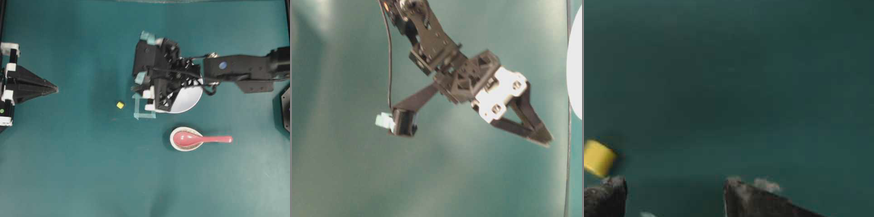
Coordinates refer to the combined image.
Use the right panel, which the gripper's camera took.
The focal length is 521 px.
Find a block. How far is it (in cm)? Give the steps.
Position in the image: (596, 158)
Edge pixels: (589, 172), (605, 145)
Span in the image = √((605 − 589)² + (172 − 145)²) = 31 px
Real span ≈ 1.6 cm
Depth = focal length × real span / span in the image = 521 × 1.6 / 31 = 26.9 cm
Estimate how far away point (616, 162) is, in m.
0.282
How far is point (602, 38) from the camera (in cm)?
29.5
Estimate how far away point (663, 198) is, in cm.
28.2
